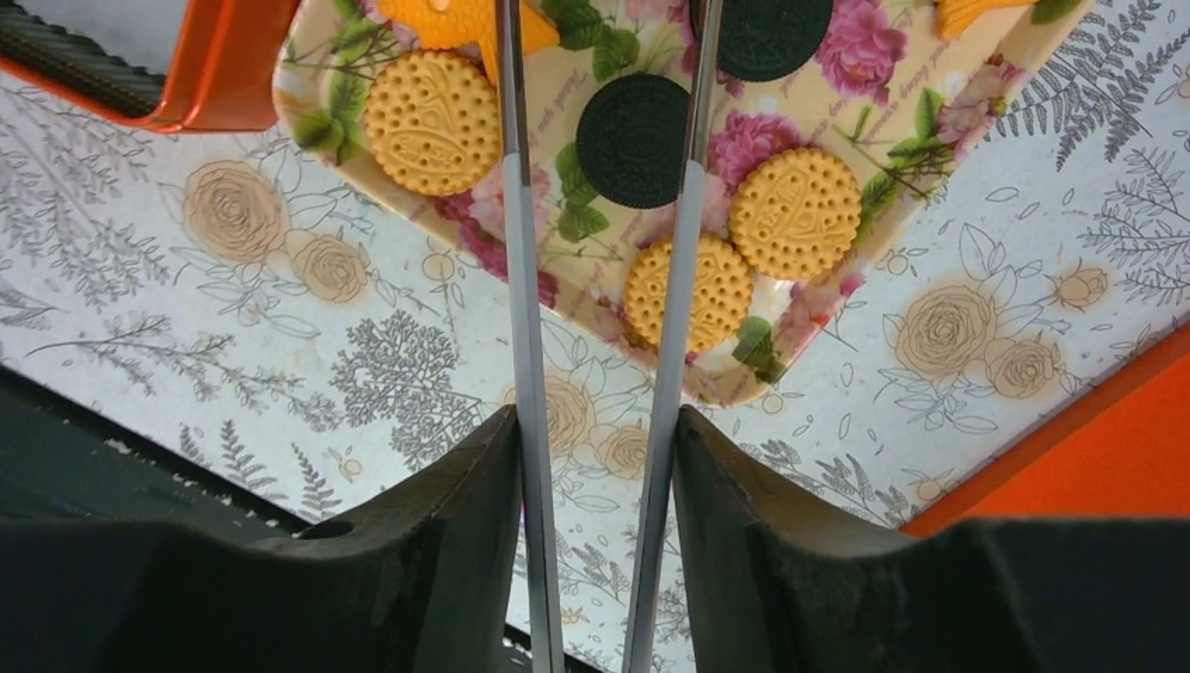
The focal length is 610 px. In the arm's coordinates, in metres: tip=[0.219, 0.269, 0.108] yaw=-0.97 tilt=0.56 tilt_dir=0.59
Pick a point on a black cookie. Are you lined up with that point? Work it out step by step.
Black cookie: pixel (630, 139)
Spot straight below the gripper: (599, 318)
Error right in the image ≈ 0.012 m
Error up in the image ≈ 0.065 m
Image right, in the arm's axes = (cos(yaw), sin(yaw)) = (cos(-0.97), sin(-0.97)) = (0.565, -0.825)
Image up, in the arm's axes = (-sin(yaw), cos(yaw)) = (0.825, 0.565)
Move = error right × image right + error up × image up = 0.012 × (0.565, -0.825) + 0.065 × (0.825, 0.565) = (0.060, 0.027) m
New position = tip + move = (0.219, 0.269) + (0.060, 0.027) = (0.279, 0.296) m
Length of the move = √(0.060² + 0.027²) = 0.066 m
Lined up (within 0.02 m)? 0.066 ≥ 0.02, so no
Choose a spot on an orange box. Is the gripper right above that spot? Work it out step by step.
Orange box: pixel (212, 97)
Spot straight below the gripper: (599, 318)
Error right in the image ≈ -0.112 m
Error up in the image ≈ 0.078 m
Image right, in the arm's axes = (cos(yaw), sin(yaw)) = (cos(-0.97), sin(-0.97)) = (0.565, -0.825)
Image up, in the arm's axes = (-sin(yaw), cos(yaw)) = (0.825, 0.565)
Move = error right × image right + error up × image up = -0.112 × (0.565, -0.825) + 0.078 × (0.825, 0.565) = (0.001, 0.136) m
New position = tip + move = (0.219, 0.269) + (0.001, 0.136) = (0.220, 0.405) m
Length of the move = √(0.001² + 0.136²) = 0.136 m
Lined up (within 0.02 m)? 0.136 ≥ 0.02, so no
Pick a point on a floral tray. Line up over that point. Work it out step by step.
Floral tray: pixel (894, 98)
Spot straight below the gripper: (599, 318)
Error right in the image ≈ 0.108 m
Error up in the image ≈ 0.079 m
Image right, in the arm's axes = (cos(yaw), sin(yaw)) = (cos(-0.97), sin(-0.97)) = (0.565, -0.825)
Image up, in the arm's axes = (-sin(yaw), cos(yaw)) = (0.825, 0.565)
Move = error right × image right + error up × image up = 0.108 × (0.565, -0.825) + 0.079 × (0.825, 0.565) = (0.126, -0.044) m
New position = tip + move = (0.219, 0.269) + (0.126, -0.044) = (0.345, 0.225) m
Length of the move = √(0.126² + (-0.044)²) = 0.133 m
Lined up to begin with (within 0.02 m)? 0.133 ≥ 0.02, so no
